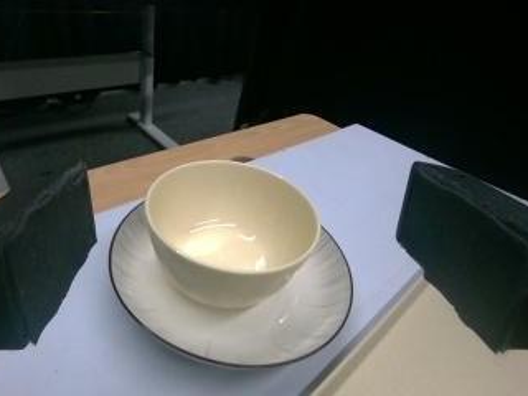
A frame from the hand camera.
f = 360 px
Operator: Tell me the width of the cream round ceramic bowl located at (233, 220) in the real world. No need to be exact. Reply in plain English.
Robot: From the image, the width of the cream round ceramic bowl located at (233, 220) is estimated at 11 cm.
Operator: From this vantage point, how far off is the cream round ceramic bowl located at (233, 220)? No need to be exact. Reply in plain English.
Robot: The cream round ceramic bowl located at (233, 220) is at a depth of 31 cm.
